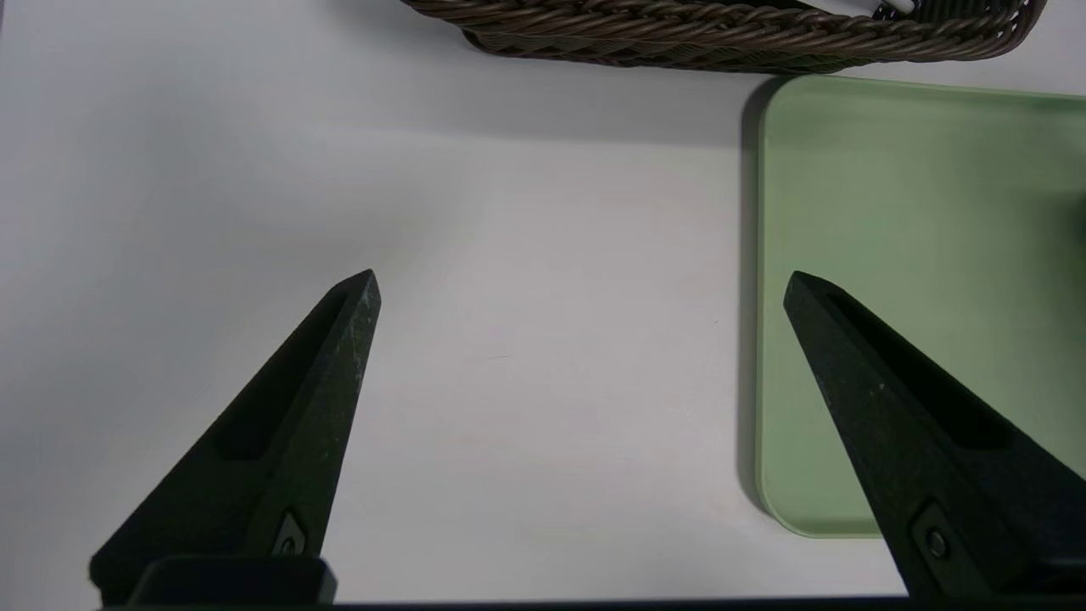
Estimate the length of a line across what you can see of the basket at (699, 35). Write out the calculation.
Real span: about 26.4 cm
Edges: (467, 36), (1025, 36)
Span in the image = 1025 - 467 = 558 px
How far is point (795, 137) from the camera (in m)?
0.330
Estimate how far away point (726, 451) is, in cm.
31.3
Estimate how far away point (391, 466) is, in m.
0.297
